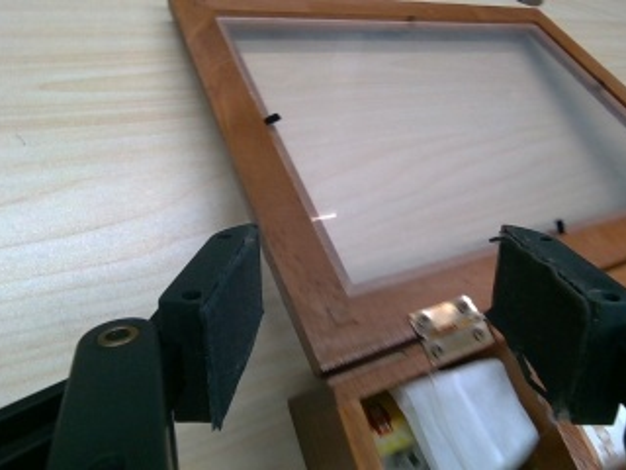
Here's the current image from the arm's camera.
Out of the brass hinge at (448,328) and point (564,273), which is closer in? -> Point (564,273) is in front.
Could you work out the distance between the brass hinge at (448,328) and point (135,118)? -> Around 15.4 cm.
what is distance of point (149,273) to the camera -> Point (149,273) sits about 16.1 cm away.
